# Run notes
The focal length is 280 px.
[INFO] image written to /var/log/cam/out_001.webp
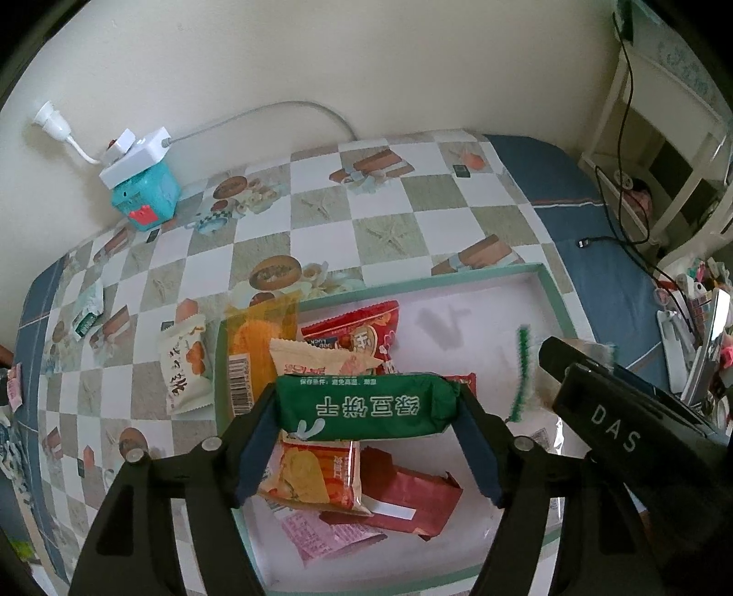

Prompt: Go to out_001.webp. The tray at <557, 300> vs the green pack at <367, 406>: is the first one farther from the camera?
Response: yes

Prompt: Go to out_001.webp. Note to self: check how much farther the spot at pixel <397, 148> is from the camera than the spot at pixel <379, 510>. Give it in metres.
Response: 0.190 metres

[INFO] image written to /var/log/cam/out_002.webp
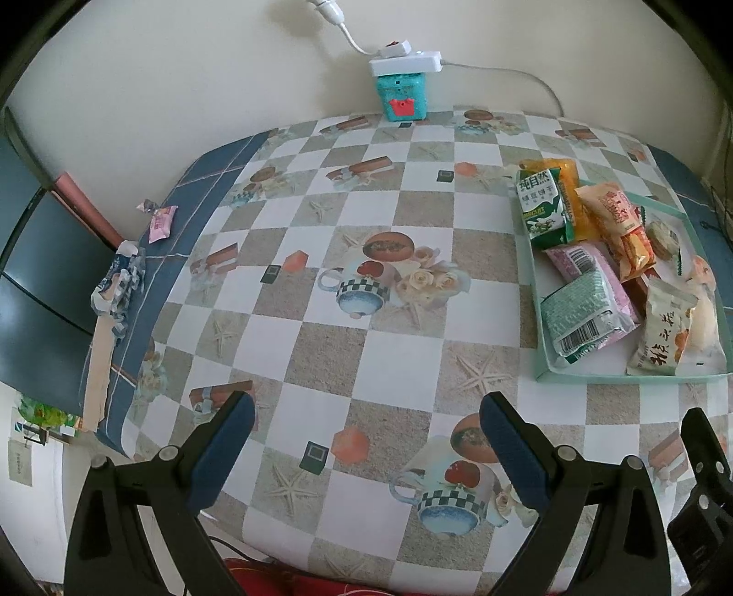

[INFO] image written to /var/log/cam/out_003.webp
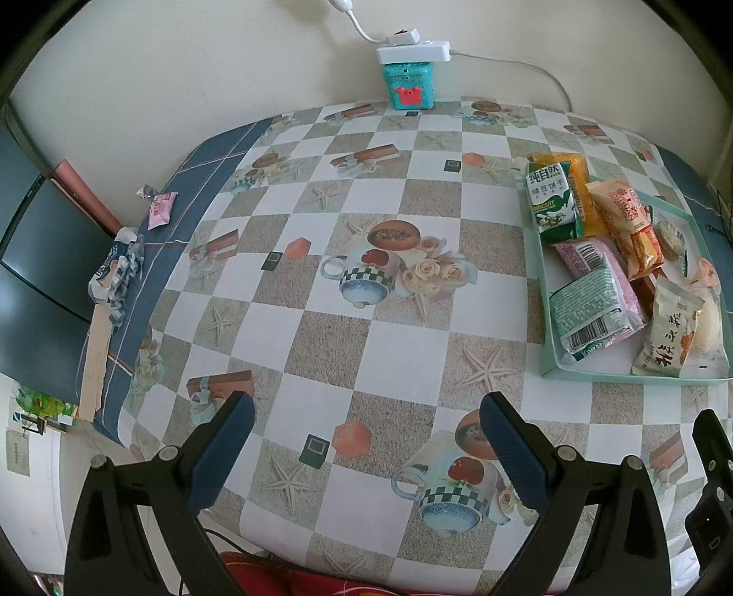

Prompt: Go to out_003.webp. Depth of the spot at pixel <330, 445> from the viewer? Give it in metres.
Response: 0.203 metres

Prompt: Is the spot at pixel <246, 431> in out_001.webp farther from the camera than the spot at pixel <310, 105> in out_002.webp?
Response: no

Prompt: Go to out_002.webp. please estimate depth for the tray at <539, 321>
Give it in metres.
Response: 0.184 metres

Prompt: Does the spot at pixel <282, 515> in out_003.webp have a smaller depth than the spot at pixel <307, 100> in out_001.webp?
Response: yes

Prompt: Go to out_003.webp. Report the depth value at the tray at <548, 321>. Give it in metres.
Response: 0.176 metres

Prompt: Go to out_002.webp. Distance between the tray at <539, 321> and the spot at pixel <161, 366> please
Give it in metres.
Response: 0.417 metres

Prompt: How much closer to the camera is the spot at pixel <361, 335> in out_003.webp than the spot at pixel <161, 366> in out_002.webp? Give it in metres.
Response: 0.055 metres

